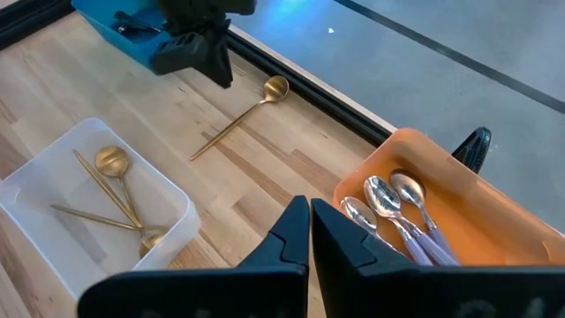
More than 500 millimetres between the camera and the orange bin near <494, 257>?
No
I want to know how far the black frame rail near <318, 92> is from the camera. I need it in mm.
414 millimetres
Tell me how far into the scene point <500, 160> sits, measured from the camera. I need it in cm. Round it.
132 centimetres
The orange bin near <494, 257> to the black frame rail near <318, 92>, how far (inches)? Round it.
12 inches
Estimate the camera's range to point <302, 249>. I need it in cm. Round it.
7 centimetres
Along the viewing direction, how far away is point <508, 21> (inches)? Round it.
69 inches
